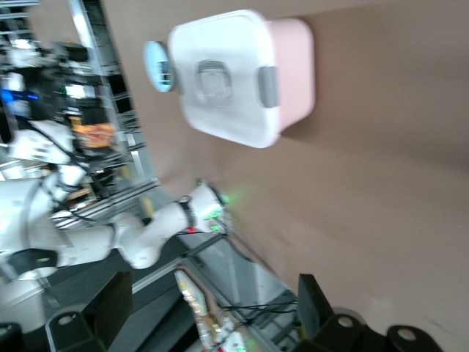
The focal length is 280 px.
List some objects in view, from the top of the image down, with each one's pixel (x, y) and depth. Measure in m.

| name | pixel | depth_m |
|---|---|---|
| blue round object | [160, 71] | 1.045 |
| pink plastic storage box | [244, 78] | 0.492 |

